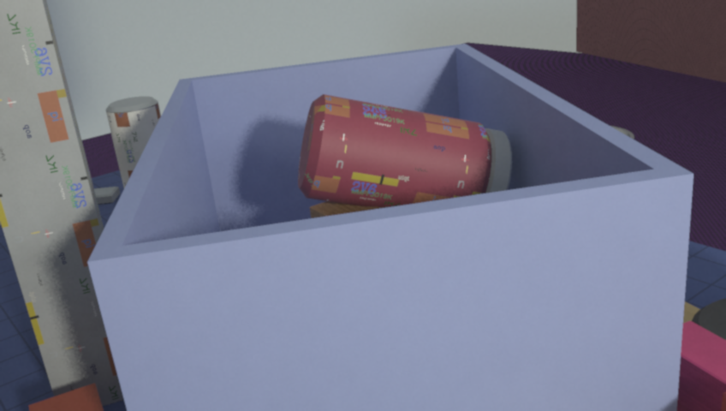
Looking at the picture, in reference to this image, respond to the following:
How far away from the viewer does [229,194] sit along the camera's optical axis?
0.680 meters

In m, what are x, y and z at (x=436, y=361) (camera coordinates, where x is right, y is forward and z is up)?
(0.034, 0.336, -0.072)

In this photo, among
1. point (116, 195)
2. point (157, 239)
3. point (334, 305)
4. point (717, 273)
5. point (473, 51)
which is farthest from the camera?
point (116, 195)

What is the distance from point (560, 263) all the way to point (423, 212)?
2.71 inches

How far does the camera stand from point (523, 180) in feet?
1.705

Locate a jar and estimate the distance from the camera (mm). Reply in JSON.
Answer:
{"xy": [396, 155], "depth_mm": 484}

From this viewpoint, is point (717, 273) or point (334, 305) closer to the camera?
point (334, 305)

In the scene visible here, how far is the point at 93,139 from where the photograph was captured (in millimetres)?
4635

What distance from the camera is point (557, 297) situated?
0.333 metres

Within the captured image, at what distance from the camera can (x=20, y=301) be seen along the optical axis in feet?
2.143

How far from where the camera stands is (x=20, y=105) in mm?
416

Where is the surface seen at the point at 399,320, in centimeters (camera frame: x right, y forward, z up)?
(1.6, 32.6, -5.1)

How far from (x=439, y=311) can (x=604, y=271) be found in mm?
77

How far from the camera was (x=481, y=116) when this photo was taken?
1.988 feet

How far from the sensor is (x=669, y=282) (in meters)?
0.338

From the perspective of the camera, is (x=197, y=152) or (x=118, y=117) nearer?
(x=197, y=152)

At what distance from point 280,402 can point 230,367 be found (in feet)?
0.095

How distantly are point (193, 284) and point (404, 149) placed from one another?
216 millimetres
